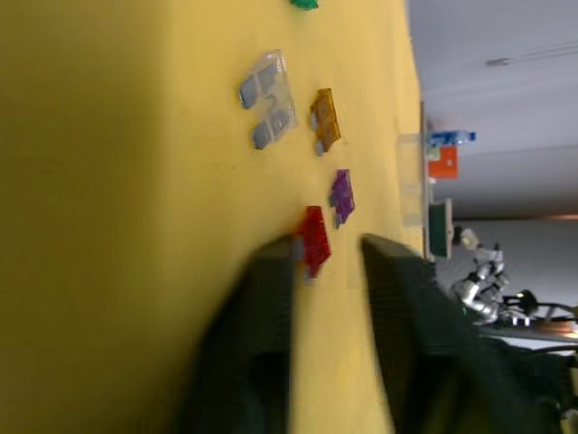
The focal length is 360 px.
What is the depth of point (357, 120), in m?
0.181
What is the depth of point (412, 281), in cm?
7.4
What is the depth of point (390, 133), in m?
0.296
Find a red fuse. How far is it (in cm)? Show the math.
Location: (314, 239)
Opposite edges: (309, 206), (319, 269)
Size in pixels = sqrt((319 - 309)^2 + (269 - 206)^2) = 64 px
Real size: about 1.9 cm
Distance = focal length * real size / size in pixels = 360 * 1.9 / 64 = 10.7 cm
